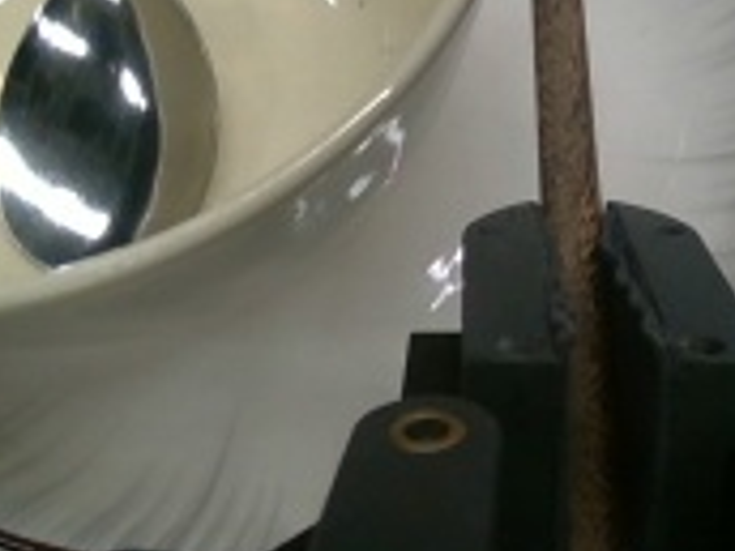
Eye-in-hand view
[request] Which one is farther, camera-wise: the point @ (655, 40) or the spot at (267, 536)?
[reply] point @ (655, 40)
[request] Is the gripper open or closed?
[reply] Closed on a thin brown object
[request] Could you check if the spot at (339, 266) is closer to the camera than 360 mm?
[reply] Yep.
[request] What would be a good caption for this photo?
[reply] Dark gripper jaws hold a thin brown strip beside a cream dish with a shiny metal object in it.
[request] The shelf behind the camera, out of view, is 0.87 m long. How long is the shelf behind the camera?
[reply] The shelf behind the camera is 0.87 m long.
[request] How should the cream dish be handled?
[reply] Hold it gently by the rim and keep it level, since it looks glossy and could chip.
